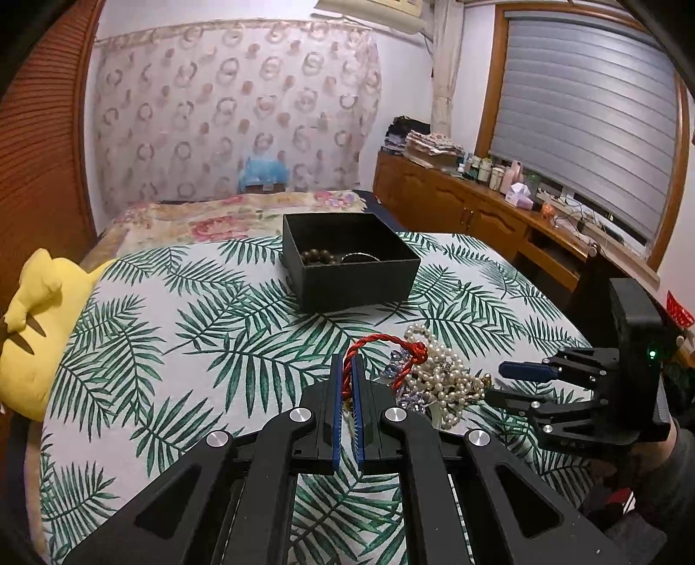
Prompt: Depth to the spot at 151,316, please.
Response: The distance from the camera to the spot at 151,316 is 22.8 cm.

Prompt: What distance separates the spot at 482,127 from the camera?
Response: The distance between the lens and the spot at 482,127 is 153.1 cm.

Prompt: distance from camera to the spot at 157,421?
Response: The spot at 157,421 sits 14.9 cm from the camera.

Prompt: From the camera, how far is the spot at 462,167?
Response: From the viewpoint of this photo, the spot at 462,167 is 165.1 cm away.

